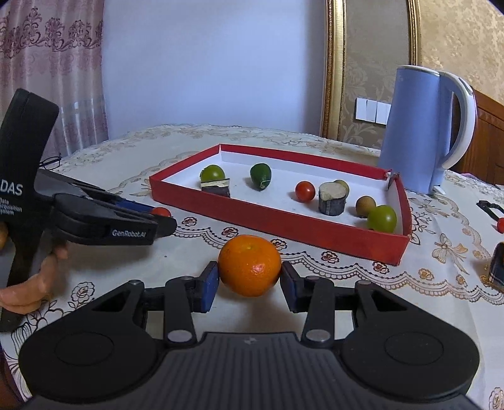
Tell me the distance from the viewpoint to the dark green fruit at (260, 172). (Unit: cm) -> approx. 32.5 centimetres
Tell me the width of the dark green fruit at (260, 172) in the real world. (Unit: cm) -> approx. 2.9 centimetres
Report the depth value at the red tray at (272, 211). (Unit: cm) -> approx. 22.7 centimetres
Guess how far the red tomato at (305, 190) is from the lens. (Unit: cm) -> approx. 29.6 centimetres
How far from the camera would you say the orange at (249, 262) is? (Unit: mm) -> approx. 127 millimetres
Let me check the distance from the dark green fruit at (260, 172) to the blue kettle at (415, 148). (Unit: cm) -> approx. 28.3 centimetres
